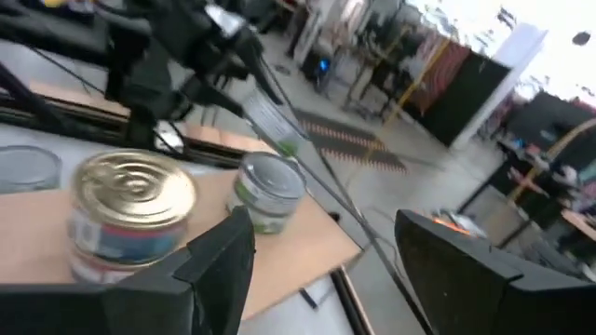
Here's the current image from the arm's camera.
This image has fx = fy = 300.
From the camera, how far is the spot at pixel x=386, y=89? Answer in feet. Return JSON.

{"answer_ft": 15.9}

Could you tell me how far apart the spot at pixel x=201, y=16 and the spot at pixel x=571, y=194 really are? Answer in feet. Return JSON.

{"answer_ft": 10.0}

Is the spot at pixel x=201, y=16 nearer to the camera than the spot at pixel x=571, y=194, or the other way round? Return JSON.

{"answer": "spot at pixel x=201, y=16"}

What is the distance between the camera and the spot at pixel x=293, y=189? Answer in feet. Return JSON.

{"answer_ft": 1.2}

What's farther from the viewpoint: the spot at pixel x=486, y=125 or the spot at pixel x=388, y=259? Return JSON.

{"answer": "spot at pixel x=486, y=125"}

Depth reading at the spot at pixel x=294, y=241? Answer in feet. Return JSON.

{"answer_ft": 1.3}

need distance the spot at pixel x=486, y=125 to the spot at pixel x=294, y=241
Answer in feet. Return JSON.

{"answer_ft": 19.3}

If you measured straight from the spot at pixel x=293, y=189 to the spot at pixel x=386, y=89 with a ruler, what would you get? Answer in feet. Return JSON.

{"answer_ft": 16.0}

